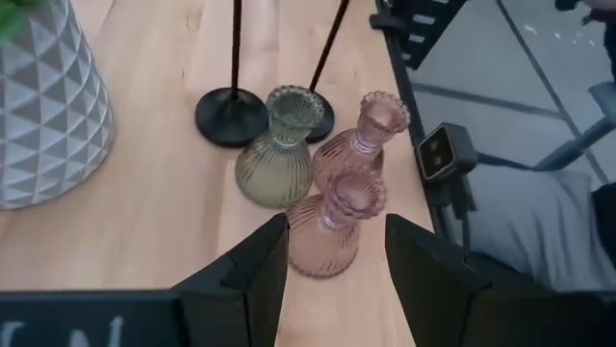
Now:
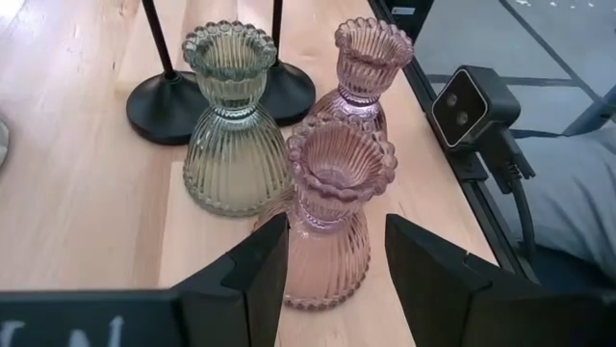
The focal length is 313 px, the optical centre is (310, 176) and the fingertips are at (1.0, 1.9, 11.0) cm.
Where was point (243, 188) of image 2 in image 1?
[278, 190]
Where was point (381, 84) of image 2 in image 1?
[385, 139]
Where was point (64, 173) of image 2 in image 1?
[152, 160]
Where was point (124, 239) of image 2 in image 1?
[194, 215]
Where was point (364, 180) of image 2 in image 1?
[366, 207]
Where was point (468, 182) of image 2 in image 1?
[434, 206]
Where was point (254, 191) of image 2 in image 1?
[286, 193]
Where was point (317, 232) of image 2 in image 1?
[329, 228]
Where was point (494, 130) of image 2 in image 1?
[456, 174]
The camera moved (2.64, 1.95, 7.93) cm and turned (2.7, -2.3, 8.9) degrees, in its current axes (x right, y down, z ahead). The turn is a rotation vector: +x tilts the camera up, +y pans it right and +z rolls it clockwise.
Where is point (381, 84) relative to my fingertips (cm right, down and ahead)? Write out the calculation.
In image 1: (385, 139)
Lens distortion: small
Without the rotation = (385, 139) rotated by (-2.7, 2.3, -8.9) degrees = (392, 141)
Parallax in y = 141 - 84 = 57 px
Pixels from centre = 141 - 176 = -35 px
Depth = (focal length * move down - pixels from centre * move ahead) / parallax = (313 * 1.95 - (-35) * 7.93) / 57 = (610.35 - (-277.55)) / 57 = 887.9 / 57 = 15.6 cm
Right of the camera = (x - centre x) * depth / focal length = (381 - 310) * 15.6 / 313 = 3.5 cm
Down from the camera = (y - centre y) * depth / focal length = (84 - 176) * 15.6 / 313 = -4.6 cm
Offset = (right, down, depth) - fingertips = (3.5, -4.6, 15.6) - (1.0, 1.9, 11.0) = (2.5, -6.5, 4.6) cm
Between the fingers? no
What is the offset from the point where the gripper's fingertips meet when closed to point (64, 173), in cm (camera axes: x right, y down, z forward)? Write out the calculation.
In image 1: (152, 160)
Lens distortion: small
Without the rotation = (152, 160) rotated by (-2.7, 2.3, -8.9) degrees = (168, 198)
Parallax in x = 168 - 64 = 104 px
Pixels from centre = 168 - 310 = -142 px
Depth = (focal length * move right - pixels from centre * move ahead) / parallax = (313 * 2.64 - (-142) * 7.93) / 104 = (826.32 - (-1126.06)) / 104 = 1952.38 / 104 = 18.8 cm
Right of the camera ≈ -15.0 cm
Down from the camera ≈ -0.2 cm
Offset = (right, down, depth) - fingertips = (-15.0, -0.2, 18.8) - (1.0, 1.9, 11.0) = (-16.0, -2.1, 7.8) cm
Between the fingers? no
